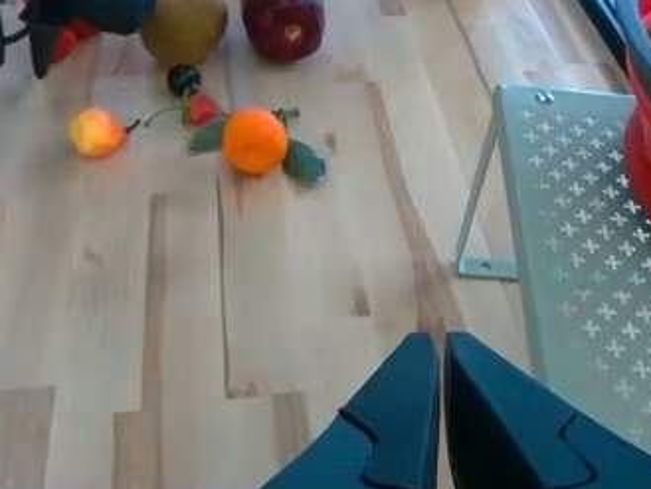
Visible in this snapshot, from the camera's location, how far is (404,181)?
18.06 inches

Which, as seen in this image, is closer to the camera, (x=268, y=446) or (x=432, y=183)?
(x=268, y=446)

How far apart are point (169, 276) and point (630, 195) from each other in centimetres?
26.5

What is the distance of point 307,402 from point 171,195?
17.5cm

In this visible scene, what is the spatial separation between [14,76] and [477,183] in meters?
0.36

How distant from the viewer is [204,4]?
1.647 feet

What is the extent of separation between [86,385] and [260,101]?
0.821 feet

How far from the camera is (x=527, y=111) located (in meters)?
0.30

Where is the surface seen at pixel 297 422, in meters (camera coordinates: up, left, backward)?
(-0.095, 0.014, -0.344)

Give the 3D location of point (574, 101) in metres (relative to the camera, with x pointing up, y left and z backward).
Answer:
(0.071, -0.124, -0.311)

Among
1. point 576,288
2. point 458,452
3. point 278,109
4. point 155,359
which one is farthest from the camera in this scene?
point 278,109

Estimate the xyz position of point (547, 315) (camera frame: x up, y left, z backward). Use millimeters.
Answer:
(-26, -82, -231)

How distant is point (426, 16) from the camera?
0.59 metres

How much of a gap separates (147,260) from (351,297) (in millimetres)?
127

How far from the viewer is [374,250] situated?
419mm

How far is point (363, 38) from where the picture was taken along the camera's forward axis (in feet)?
1.85

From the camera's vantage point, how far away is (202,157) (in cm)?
46.6

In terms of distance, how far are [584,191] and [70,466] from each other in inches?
10.96

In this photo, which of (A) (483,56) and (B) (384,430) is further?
(A) (483,56)

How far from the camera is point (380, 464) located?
6.3 centimetres

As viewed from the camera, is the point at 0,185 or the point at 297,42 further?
the point at 297,42

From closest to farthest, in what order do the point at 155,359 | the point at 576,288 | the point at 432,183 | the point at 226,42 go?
the point at 576,288
the point at 155,359
the point at 432,183
the point at 226,42

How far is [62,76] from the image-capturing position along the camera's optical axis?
51.5 cm
